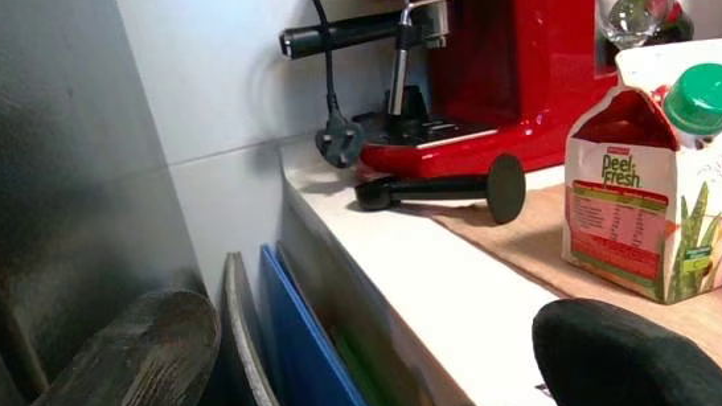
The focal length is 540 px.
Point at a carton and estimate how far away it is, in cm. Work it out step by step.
Position in the image: (657, 208)
Edge pixels: (655, 46), (655, 299)
Size in pixels = 299 - 46 = 253 px
Real size: about 11.1 cm
Distance from the camera = focal length * real size / size in pixels = 540 * 11.1 / 253 = 23.7 cm
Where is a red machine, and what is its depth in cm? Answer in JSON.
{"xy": [501, 13], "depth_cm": 47.1}
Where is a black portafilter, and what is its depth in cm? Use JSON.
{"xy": [501, 185], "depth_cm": 35.9}
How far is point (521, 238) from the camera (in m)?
0.337
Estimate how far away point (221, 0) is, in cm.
57.1
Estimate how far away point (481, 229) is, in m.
0.364
